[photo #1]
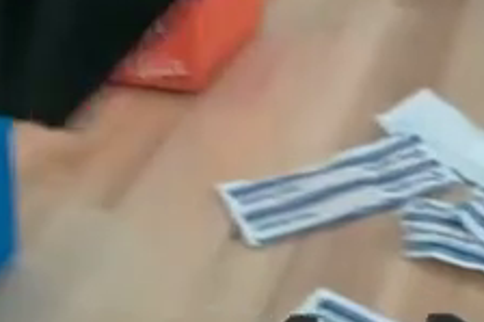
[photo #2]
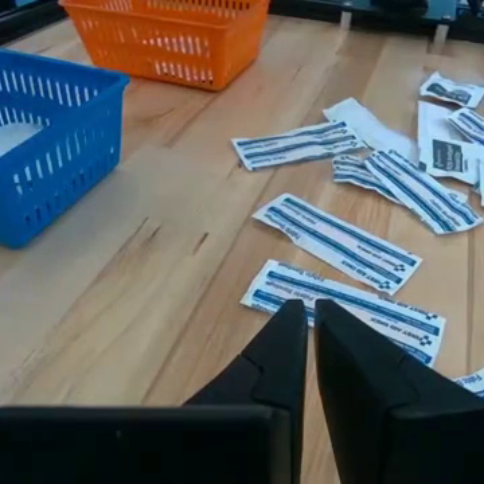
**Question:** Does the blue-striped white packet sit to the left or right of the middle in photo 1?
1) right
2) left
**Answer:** 1) right

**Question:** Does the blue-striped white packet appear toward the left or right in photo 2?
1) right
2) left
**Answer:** 1) right

